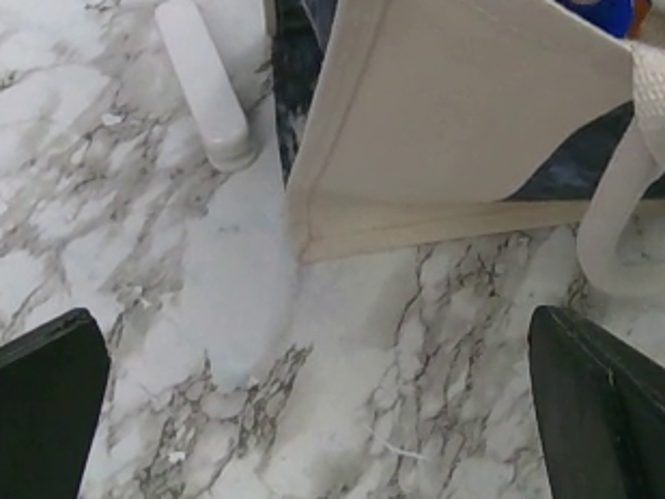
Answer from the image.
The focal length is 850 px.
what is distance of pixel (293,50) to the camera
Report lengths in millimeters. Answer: 506 millimeters
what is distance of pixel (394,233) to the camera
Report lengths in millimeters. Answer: 484 millimeters
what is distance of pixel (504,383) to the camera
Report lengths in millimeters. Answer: 462 millimeters
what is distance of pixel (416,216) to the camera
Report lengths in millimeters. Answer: 476 millimeters
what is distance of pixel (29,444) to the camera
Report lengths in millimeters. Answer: 117 millimeters
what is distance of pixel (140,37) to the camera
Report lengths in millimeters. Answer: 533 millimeters
